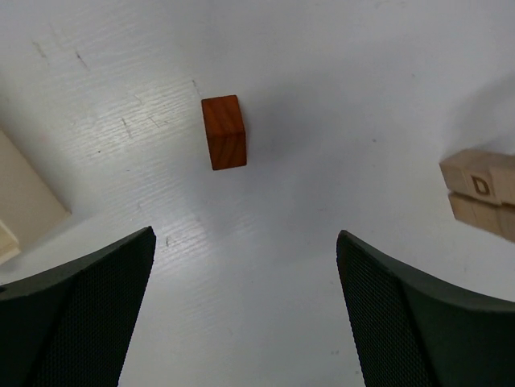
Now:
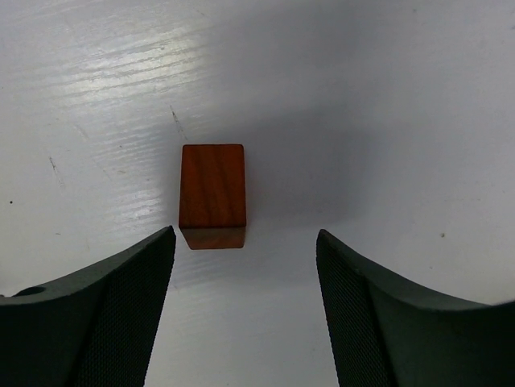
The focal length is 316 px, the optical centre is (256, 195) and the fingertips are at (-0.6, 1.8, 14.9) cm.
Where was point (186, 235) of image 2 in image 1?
[211, 150]
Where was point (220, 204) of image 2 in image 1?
[229, 124]
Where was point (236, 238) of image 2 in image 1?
[240, 151]
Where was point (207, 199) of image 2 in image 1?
[221, 124]
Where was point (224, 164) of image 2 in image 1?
[227, 105]
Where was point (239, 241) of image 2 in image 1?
[243, 155]
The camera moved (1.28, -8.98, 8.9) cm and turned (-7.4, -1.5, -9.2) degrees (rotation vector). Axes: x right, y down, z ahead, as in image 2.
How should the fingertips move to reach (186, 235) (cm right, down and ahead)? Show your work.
In image 1: (211, 150)
Lens distortion: small
Without the rotation = (211, 150) rotated by (7.4, 1.5, 9.2) degrees = (230, 102)
Shift in y = 102 - 235 = -133 px
Pixels from centre = 102 - 195 = -93 px
Depth = (focal length * move down - pixels from centre * move ahead) / shift = (316 * (-8.98) - (-93) * 8.9) / (-133) = (-2837.68 - (-827.7)) / (-133) = -2009.98 / (-133) = 15.1 cm
Right of the camera = (x - centre x) * depth / focal length = (186 - 256) * 15.1 / 316 = -3.3 cm
Down from the camera = (y - centre y) * depth / focal length = (235 - 195) * 15.1 / 316 = 1.9 cm
From the fingertips = (right, down, depth) - fingertips = (-3.3, 1.9, 15.1) - (-0.6, 1.8, 14.9) = (-2.7, 0.1, 0.2) cm
Between the fingers? maybe
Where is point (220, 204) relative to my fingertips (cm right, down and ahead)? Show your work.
In image 1: (229, 124)
Lens distortion: small
Without the rotation = (229, 124) rotated by (7.4, 1.5, 9.2) degrees = (252, 77)
Shift in y = 77 - 204 = -127 px
Pixels from centre = 77 - 195 = -118 px
Depth = (focal length * move down - pixels from centre * move ahead) / shift = (316 * (-8.98) - (-118) * 8.9) / (-127) = (-2837.68 - (-1050.2)) / (-127) = -1787.48 / (-127) = 14.1 cm
Right of the camera = (x - centre x) * depth / focal length = (220 - 256) * 14.1 / 316 = -1.6 cm
Down from the camera = (y - centre y) * depth / focal length = (204 - 195) * 14.1 / 316 = 0.4 cm
From the fingertips = (right, down, depth) - fingertips = (-1.6, 0.4, 14.1) - (-0.6, 1.8, 14.9) = (-1.0, -1.4, -0.8) cm
Between the fingers? maybe
